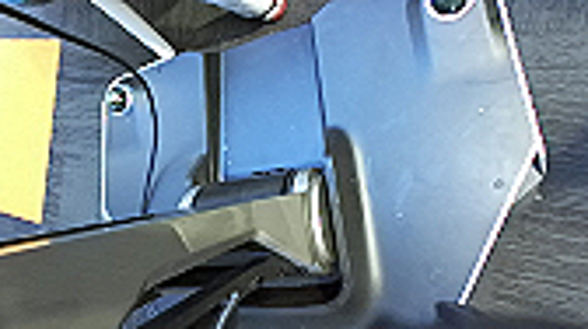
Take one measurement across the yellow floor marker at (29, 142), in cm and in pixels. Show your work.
Real span: about 60.5 cm
Edge pixels: (29, 40), (29, 218)
Span in the image = 218 - 40 = 178 px
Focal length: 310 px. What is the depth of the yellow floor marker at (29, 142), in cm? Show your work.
Distance = focal length * real span / span in the image = 310 * 60.5 / 178 = 105.4 cm
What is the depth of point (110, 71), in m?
0.914
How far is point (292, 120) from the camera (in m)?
0.476
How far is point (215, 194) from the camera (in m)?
0.381
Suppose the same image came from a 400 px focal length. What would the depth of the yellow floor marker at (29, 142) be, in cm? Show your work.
Distance = focal length * real span / span in the image = 400 * 60.5 / 178 = 136.0 cm
